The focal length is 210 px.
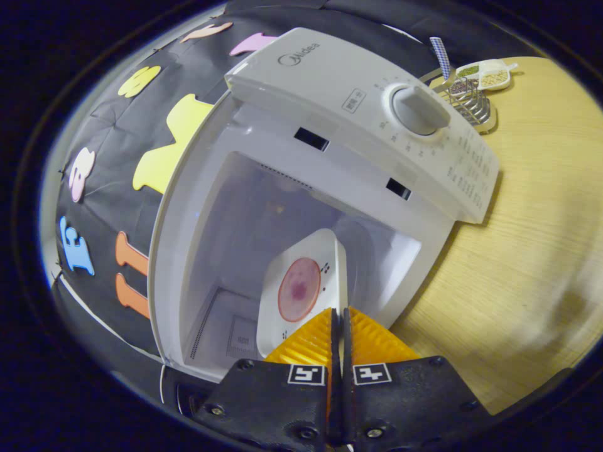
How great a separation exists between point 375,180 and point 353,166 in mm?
21

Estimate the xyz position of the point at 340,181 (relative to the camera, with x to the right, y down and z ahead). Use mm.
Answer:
(26, -36, 136)

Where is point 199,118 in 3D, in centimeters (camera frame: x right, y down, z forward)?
(-29.1, -32.4, 41.8)

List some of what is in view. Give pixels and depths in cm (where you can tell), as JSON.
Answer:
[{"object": "wire rack", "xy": [469, 100]}, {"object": "table", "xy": [551, 220]}, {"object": "round pink food", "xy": [298, 289], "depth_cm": 21.1}, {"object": "control dial", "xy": [416, 110], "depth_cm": 8.7}, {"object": "white square plate", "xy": [325, 257], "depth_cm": 19.2}]

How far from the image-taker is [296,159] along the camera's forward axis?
0.128m

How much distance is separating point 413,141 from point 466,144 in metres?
0.060

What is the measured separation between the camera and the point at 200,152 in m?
0.114

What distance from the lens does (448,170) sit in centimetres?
10.9

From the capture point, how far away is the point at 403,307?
0.167 m

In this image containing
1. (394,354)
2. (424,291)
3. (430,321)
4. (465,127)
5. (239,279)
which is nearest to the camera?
(394,354)

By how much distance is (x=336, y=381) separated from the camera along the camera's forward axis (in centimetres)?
6.1

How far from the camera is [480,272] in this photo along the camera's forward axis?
118 millimetres

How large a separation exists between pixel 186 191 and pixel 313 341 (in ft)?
0.436

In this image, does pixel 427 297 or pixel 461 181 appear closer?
pixel 461 181

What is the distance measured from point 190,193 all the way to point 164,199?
21mm

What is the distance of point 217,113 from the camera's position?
107 mm

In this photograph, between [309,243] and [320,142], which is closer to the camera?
[320,142]

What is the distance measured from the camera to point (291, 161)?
128 mm
